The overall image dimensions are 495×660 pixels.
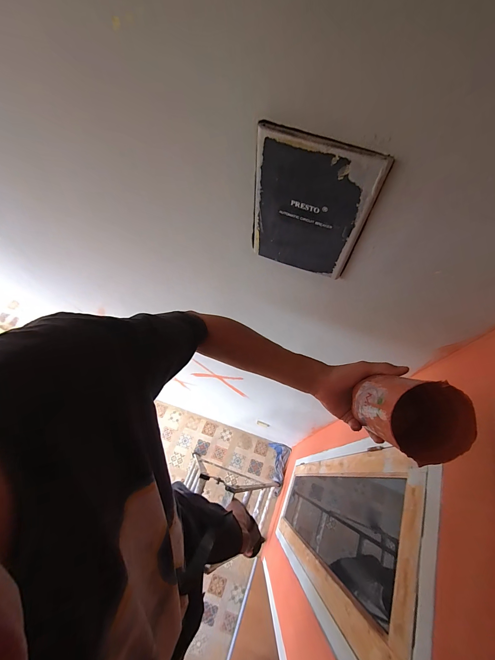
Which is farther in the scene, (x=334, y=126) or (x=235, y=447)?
(x=235, y=447)

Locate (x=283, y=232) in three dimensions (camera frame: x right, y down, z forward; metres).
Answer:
(0.056, -0.140, 0.403)

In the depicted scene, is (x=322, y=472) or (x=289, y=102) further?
(x=322, y=472)

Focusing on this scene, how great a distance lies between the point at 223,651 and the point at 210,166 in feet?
8.334

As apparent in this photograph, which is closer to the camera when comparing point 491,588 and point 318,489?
point 491,588

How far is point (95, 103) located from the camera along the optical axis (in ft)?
0.981

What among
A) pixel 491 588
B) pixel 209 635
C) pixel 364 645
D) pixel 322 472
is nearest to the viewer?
pixel 491 588

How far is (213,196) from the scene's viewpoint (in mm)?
443

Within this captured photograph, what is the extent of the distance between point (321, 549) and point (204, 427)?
4.241 ft

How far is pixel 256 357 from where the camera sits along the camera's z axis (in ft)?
1.392

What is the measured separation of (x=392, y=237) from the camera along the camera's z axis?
1.139 feet

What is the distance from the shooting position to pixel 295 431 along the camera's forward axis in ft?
5.651

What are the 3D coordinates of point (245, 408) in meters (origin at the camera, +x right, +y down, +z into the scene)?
(-0.003, 0.573, 1.878)

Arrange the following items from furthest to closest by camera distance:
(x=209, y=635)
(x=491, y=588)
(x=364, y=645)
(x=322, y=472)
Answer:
(x=209, y=635) → (x=322, y=472) → (x=364, y=645) → (x=491, y=588)

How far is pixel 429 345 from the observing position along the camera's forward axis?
492mm

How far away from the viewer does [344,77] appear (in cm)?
28.5

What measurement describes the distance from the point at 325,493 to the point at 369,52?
231.7 centimetres

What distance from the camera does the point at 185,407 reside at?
218.2cm

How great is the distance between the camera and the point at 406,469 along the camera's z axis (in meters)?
0.523

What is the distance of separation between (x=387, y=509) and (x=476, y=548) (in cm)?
184.7

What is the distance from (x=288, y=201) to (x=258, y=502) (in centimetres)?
162.0

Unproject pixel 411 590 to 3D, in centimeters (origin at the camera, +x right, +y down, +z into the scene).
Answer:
(26.1, 41.2, 37.8)

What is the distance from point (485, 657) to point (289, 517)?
5.842 ft
